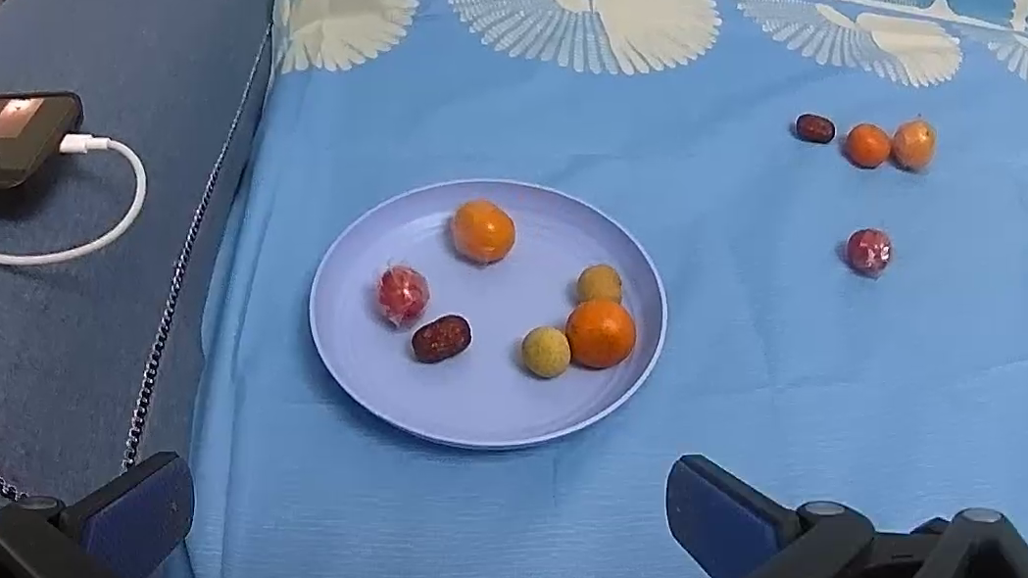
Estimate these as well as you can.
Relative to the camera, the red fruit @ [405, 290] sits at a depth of 41 cm.
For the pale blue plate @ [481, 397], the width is 20 cm.
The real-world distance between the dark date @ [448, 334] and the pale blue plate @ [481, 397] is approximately 4 cm.
